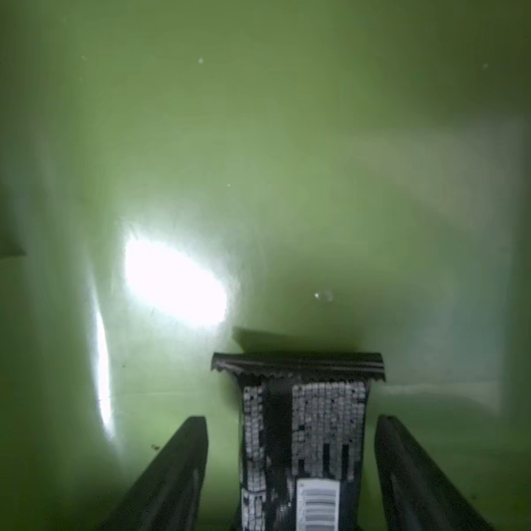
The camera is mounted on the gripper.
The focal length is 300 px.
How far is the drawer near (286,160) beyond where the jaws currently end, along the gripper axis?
0.035 metres
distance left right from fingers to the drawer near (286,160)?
0.002 metres to the left
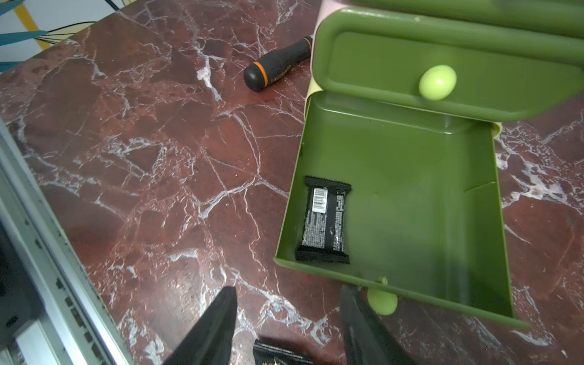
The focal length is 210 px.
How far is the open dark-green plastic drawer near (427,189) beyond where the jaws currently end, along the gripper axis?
0.153 metres
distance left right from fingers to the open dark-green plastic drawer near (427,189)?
0.166 metres to the right
